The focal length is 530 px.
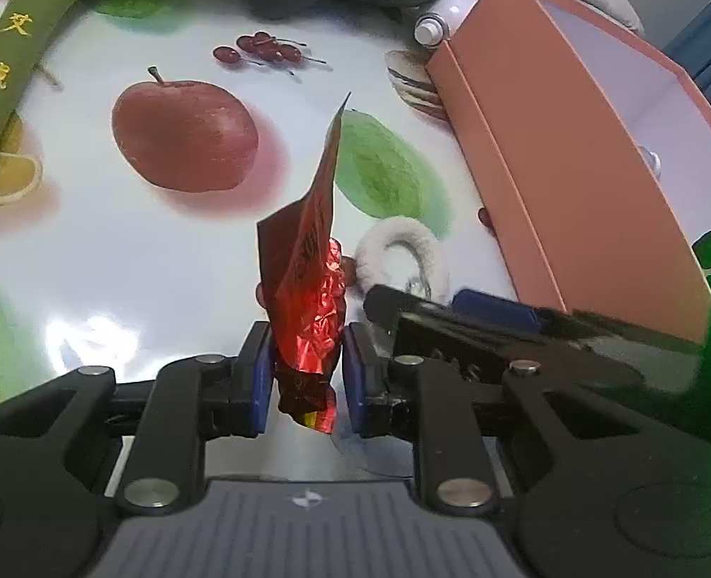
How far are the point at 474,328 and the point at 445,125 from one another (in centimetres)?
25.3

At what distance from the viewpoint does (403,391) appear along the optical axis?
0.108 m

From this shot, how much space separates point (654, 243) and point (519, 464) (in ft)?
0.708

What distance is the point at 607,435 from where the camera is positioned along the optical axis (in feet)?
0.269

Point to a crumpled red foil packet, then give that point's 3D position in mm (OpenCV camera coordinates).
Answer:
(308, 278), at (-13, -3, 148)

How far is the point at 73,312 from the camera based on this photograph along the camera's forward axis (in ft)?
0.660

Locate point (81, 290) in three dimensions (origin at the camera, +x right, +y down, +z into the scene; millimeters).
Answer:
(-117, 3, 207)

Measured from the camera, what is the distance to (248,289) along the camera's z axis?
0.817 ft

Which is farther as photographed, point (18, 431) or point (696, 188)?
point (696, 188)

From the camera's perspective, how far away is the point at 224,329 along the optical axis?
0.767 ft

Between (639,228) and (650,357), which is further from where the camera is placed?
(639,228)

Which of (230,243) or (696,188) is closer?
(230,243)

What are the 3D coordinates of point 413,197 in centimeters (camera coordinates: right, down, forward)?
(3.8, -5.8, 33.5)

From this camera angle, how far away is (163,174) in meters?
0.254

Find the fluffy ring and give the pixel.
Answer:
(400, 239)

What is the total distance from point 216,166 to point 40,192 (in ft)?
0.315

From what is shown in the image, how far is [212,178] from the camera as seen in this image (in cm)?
26.8

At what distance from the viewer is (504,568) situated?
51mm

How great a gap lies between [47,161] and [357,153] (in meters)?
0.188
